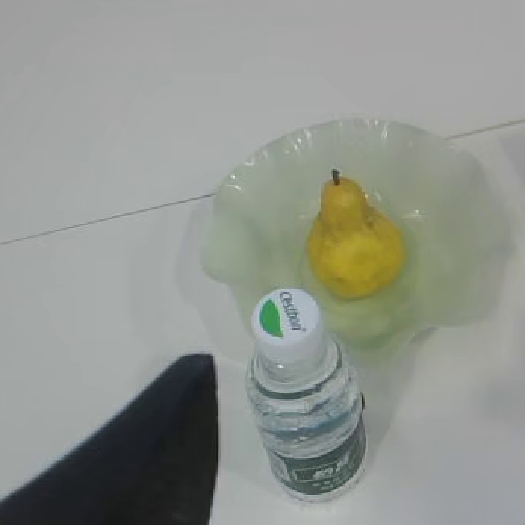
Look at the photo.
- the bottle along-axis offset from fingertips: 19.8 cm
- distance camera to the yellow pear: 51.0 cm
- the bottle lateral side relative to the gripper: left
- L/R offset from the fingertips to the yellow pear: left 1.3 cm
